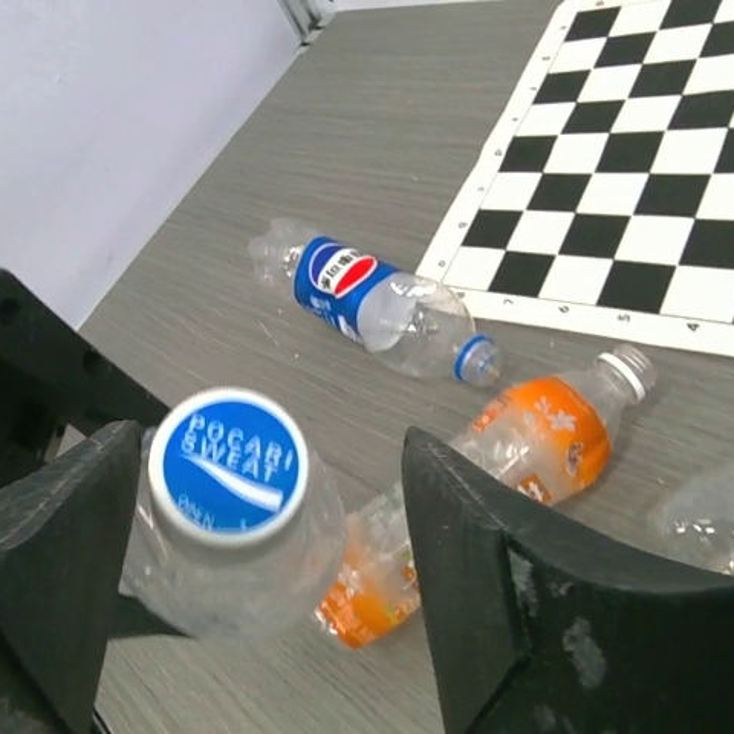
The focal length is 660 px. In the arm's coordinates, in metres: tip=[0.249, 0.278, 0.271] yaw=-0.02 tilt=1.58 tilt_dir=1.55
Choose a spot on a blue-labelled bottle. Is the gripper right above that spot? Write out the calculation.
Blue-labelled bottle: at (234, 557)
Spot straight below the gripper: (540, 696)
Gap right in the image ≈ 0.005 m, after correcting for the viewing angle (in raw pixels, the point is left of the landing spot)
Gap up in the image ≈ -0.035 m, after correcting for the viewing angle (in raw pixels, the point is above the landing spot)
Image right, in the arm's axes = (cos(yaw), sin(yaw)) = (cos(-0.02), sin(-0.02)) = (1.000, -0.020)
Image up, in the arm's axes = (-sin(yaw), cos(yaw)) = (0.020, 1.000)
Move = gap right × image right + gap up × image up = 0.005 × (1.000, -0.020) + (-0.035) × (0.020, 1.000) = (0.004, -0.035) m
Goal = tip + move = (0.249, 0.278) + (0.004, -0.035) = (0.253, 0.243) m
Length of the move = √(0.004² + (-0.035)²) = 0.035 m
Lined up (within 0.02 m)? 0.035 ≥ 0.02, so no
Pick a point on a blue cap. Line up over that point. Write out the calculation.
Blue cap: at (230, 447)
Spot straight below the gripper: (540, 696)
Gap right in the image ≈ 0.008 m, after correcting for the viewing angle (in raw pixels, the point is left of the landing spot)
Gap up in the image ≈ -0.019 m, after correcting for the viewing angle (in raw pixels, the point is above the landing spot)
Image right, in the arm's axes = (cos(yaw), sin(yaw)) = (cos(-0.02), sin(-0.02)) = (1.000, -0.020)
Image up, in the arm's axes = (-sin(yaw), cos(yaw)) = (0.020, 1.000)
Move = gap right × image right + gap up × image up = 0.008 × (1.000, -0.020) + (-0.019) × (0.020, 1.000) = (0.008, -0.019) m
Goal = tip + move = (0.249, 0.278) + (0.008, -0.019) = (0.257, 0.259) m
Length of the move = √(0.008² + (-0.019)²) = 0.021 m
Lined up before moving (within 0.02 m)? 0.021 ≥ 0.02, so no
